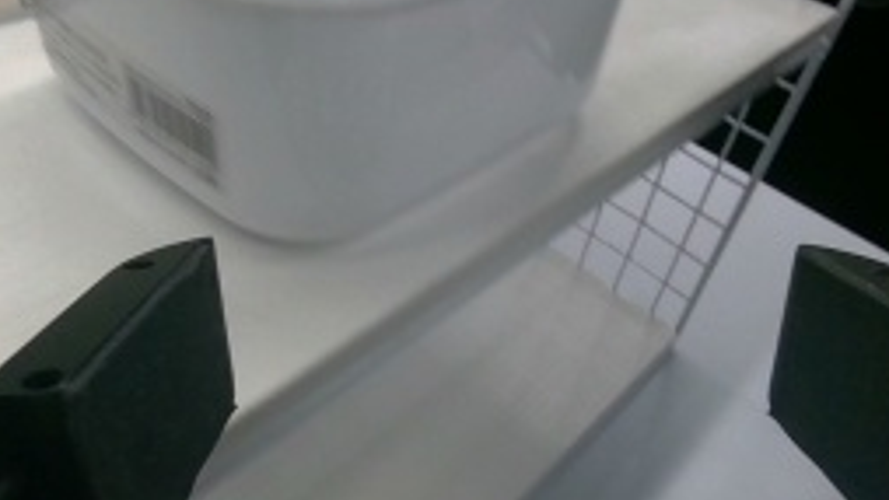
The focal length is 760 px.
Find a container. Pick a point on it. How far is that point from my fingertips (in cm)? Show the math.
Where the fingertips would meet: at (520, 351), depth: about 11.2 cm
Container: at (323, 43), depth: about 12.4 cm
Ahead = object depth - fingertip depth = 12.4 - 11.2 = 1.2 cm
Right of the fingertips: about -3.1 cm
Down from the fingertips: about -5.0 cm
Distance = sqrt(ahead^2 + right^2 + down^2) = sqrt(1.2^2 + (-3.1)^2 + (-5.0)^2) = 6.0 cm
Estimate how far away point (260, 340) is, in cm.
14.0
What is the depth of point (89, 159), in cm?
17.5
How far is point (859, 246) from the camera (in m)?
0.52
